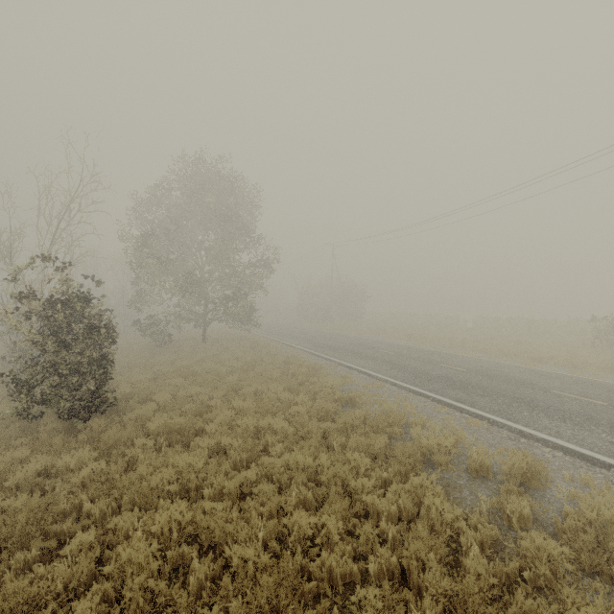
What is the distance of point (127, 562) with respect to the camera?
4016mm

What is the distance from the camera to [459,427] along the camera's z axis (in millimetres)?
8602

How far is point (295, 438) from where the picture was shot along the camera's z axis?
26.9 ft

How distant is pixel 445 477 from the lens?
6.30 metres

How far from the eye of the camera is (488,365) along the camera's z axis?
15109mm

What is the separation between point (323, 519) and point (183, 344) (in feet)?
69.8

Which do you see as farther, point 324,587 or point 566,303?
point 566,303

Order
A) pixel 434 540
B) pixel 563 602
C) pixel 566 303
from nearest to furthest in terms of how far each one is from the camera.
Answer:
1. pixel 563 602
2. pixel 434 540
3. pixel 566 303

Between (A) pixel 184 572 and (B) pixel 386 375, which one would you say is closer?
(A) pixel 184 572

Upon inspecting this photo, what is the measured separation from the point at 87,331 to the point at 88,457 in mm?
3542

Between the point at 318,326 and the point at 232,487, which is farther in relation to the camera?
the point at 318,326

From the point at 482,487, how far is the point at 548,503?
101cm

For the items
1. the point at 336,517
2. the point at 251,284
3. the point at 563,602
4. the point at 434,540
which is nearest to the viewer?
the point at 563,602

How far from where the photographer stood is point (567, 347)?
18.2m

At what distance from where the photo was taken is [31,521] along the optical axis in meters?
4.76

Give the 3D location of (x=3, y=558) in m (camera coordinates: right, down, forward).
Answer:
(-4.29, 3.56, 4.34)

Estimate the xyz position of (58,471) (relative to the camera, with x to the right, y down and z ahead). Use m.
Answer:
(-5.49, 3.63, 6.77)

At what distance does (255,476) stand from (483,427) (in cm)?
638

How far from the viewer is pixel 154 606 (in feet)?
12.9

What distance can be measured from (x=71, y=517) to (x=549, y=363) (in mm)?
20149

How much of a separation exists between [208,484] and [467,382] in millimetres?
10240

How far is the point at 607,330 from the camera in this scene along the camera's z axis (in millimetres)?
19062
